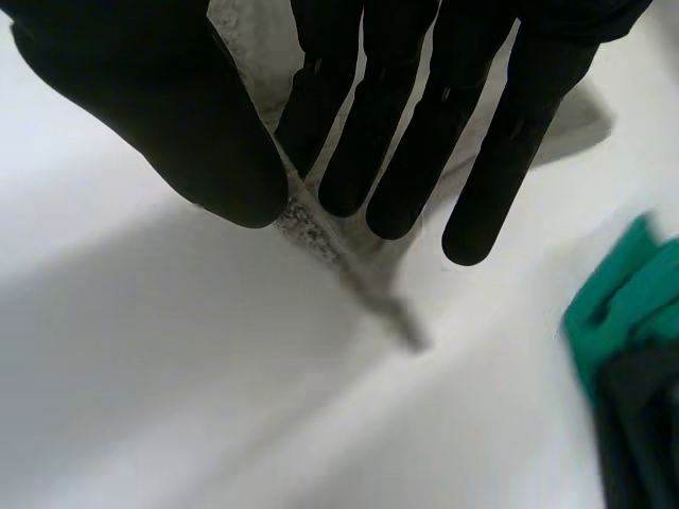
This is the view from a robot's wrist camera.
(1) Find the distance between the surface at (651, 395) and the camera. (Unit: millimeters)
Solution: 274
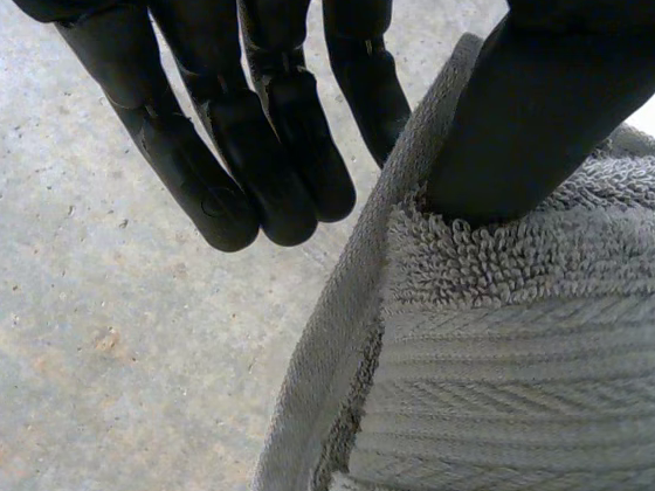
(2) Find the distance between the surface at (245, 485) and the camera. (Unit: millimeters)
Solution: 535
